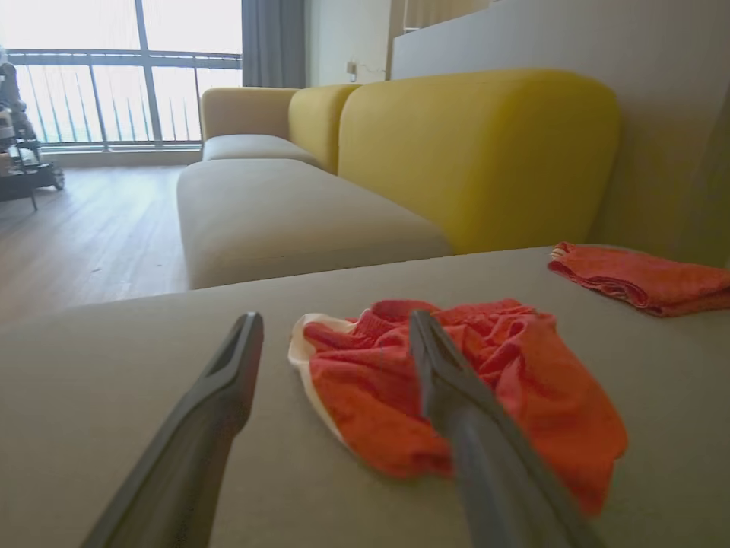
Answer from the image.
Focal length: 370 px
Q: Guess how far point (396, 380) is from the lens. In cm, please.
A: Approximately 25.8cm.
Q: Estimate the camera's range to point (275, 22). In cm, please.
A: Approximately 333.6cm.
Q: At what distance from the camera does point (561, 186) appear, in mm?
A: Approximately 843mm.
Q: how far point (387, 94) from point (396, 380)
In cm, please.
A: Approximately 124.2cm.
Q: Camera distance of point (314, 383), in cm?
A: Approximately 26.5cm.
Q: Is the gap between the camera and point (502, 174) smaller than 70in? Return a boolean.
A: True
